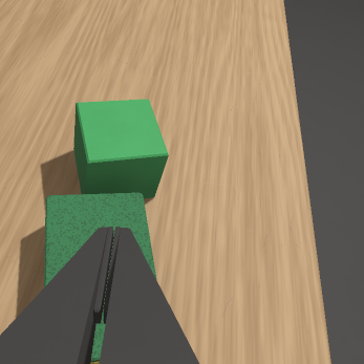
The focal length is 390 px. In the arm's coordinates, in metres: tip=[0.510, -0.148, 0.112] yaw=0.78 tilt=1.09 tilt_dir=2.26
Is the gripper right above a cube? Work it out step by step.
Cube: at (119, 147)
Where the gripper would land if it went straight down: (91, 333)
Gap right in the image ≈ 0.006 m
Gap up in the image ≈ 0.114 m
Image right, in the arm's axes = (cos(yaw), sin(yaw)) = (cos(0.78), sin(0.78)) = (0.711, 0.703)
Image up, in the arm's axes = (-sin(yaw), cos(yaw)) = (-0.703, 0.711)
Move = gap right · image right + gap up · image up = 0.006 · (0.711, 0.703) + 0.114 · (-0.703, 0.711) = (-0.076, 0.085) m
Goal = tip + move = (0.510, -0.148) + (-0.076, 0.085) = (0.434, -0.063) m
Distance to move = √((-0.076)² + 0.085²) = 0.114 m
Lined up (within 0.02 m)? 0.114 ≥ 0.02, so no
